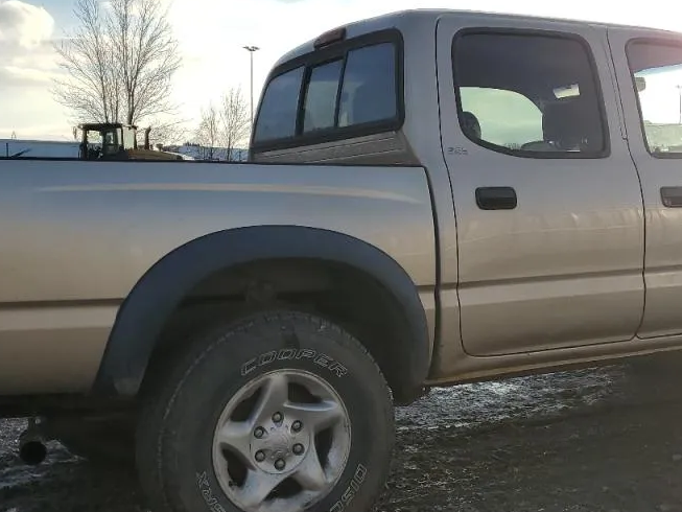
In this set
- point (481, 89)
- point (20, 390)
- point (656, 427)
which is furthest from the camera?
point (656, 427)

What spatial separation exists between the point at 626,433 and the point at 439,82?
2.17 m

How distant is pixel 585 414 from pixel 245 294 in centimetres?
264

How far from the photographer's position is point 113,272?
114 inches

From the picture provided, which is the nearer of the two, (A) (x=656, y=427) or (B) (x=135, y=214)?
(B) (x=135, y=214)

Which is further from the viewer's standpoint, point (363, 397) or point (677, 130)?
point (677, 130)

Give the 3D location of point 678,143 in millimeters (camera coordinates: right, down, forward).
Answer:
(1497, -496, 4164)

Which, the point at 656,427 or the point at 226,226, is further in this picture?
the point at 656,427

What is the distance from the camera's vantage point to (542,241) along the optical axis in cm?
361

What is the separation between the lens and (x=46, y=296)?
2.83 metres

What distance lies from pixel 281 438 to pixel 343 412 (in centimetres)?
23

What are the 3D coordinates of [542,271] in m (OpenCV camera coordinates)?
(0.78, 0.06, 3.62)

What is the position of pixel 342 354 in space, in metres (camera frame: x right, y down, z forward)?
(0.00, 0.34, 3.19)

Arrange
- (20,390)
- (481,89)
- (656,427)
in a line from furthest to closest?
(656,427), (481,89), (20,390)

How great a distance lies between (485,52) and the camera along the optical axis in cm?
388

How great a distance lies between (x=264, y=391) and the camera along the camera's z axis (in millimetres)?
3113

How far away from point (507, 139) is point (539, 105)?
393 millimetres

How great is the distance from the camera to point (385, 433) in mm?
3259

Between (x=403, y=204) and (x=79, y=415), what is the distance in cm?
133

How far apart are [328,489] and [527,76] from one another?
1.97 metres

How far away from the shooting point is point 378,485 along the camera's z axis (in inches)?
128

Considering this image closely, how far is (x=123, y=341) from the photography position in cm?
291

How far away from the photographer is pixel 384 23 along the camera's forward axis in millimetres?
3867
